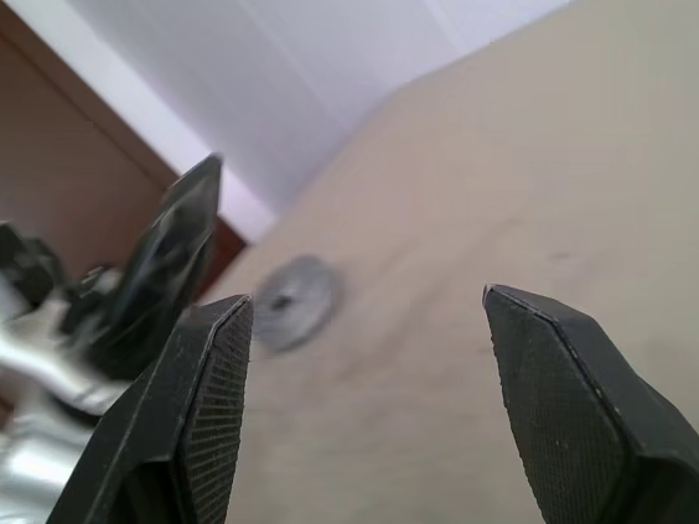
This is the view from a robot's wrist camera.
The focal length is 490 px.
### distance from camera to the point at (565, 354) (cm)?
7.2 centimeters

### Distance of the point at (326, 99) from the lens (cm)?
90.2 centimeters

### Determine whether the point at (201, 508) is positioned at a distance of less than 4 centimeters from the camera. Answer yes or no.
No

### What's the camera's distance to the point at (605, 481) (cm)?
6.3 centimeters

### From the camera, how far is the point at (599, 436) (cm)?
6.4 centimeters

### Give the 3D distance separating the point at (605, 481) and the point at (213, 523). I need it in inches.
2.1 inches

